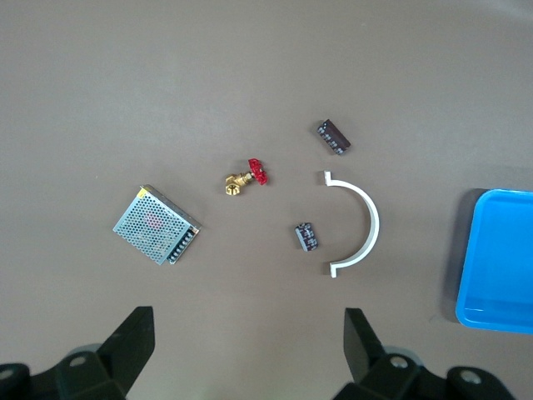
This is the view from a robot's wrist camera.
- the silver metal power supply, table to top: 3 centimeters
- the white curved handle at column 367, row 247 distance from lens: 60 centimeters
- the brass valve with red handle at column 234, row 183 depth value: 57 centimeters
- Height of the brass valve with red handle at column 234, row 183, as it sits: 5 centimeters
